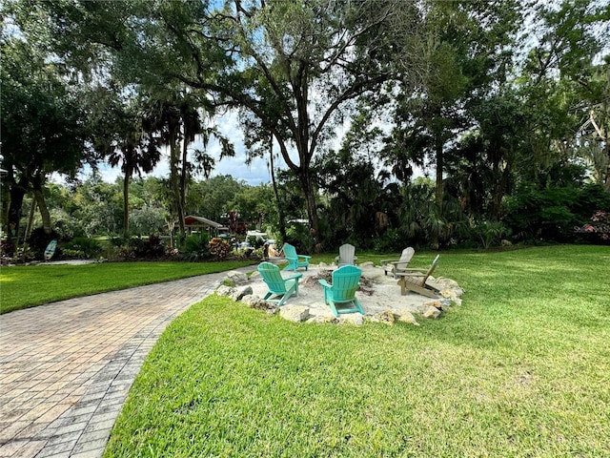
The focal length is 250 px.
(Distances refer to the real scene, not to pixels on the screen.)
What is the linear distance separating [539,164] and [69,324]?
20.2 m

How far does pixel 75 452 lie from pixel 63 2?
10.8 meters

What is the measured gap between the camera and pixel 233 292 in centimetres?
523

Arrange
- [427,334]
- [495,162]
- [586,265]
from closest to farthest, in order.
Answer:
[427,334]
[586,265]
[495,162]

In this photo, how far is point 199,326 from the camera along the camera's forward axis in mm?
3561

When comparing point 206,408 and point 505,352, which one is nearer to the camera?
point 206,408

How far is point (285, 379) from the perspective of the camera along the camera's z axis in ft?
7.68

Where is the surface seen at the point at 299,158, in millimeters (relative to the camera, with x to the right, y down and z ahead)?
(-259, -3455, 12531)

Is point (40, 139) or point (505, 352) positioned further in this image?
point (40, 139)

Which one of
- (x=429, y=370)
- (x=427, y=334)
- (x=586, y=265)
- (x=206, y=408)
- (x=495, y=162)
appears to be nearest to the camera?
(x=206, y=408)

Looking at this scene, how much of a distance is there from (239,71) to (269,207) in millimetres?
8689

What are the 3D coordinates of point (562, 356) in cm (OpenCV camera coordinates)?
(272, 134, 268)

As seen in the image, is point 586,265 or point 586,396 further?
point 586,265

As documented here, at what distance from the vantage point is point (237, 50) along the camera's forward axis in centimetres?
998

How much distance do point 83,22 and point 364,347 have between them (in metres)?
11.2

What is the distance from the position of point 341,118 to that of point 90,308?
1338 centimetres

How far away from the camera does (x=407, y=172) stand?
13727 mm

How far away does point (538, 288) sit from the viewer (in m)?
5.28

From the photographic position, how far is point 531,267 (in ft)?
24.4

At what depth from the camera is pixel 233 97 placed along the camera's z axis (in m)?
10.9

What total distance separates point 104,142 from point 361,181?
515 inches

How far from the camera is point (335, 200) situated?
45.9ft

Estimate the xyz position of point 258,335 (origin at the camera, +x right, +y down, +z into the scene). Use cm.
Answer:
(-60, 138, 330)
